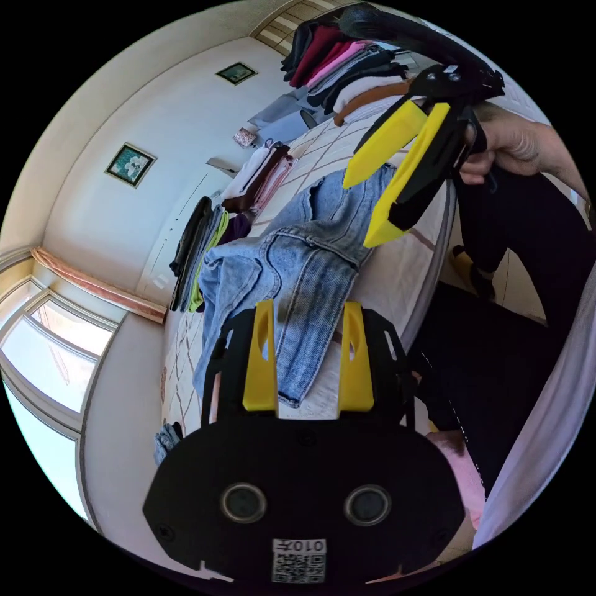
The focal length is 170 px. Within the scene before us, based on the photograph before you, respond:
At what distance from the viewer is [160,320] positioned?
1744 mm

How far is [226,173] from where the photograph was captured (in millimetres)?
1781

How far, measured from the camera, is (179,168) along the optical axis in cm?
144.1

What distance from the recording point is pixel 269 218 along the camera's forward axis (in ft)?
1.52

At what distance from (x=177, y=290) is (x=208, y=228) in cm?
23.9

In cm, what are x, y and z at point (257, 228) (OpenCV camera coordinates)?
(-14.0, -23.3, 49.9)

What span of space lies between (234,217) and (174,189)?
2021 mm

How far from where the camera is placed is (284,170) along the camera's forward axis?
56.5 centimetres

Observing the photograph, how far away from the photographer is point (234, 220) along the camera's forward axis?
55.3cm

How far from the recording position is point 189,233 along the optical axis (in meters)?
0.48

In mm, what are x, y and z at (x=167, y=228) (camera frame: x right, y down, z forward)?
(-1702, -954, 1684)

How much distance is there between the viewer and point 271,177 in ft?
1.82

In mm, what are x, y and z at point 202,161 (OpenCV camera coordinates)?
(-1299, -1838, 1560)

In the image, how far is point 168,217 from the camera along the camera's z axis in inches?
64.50
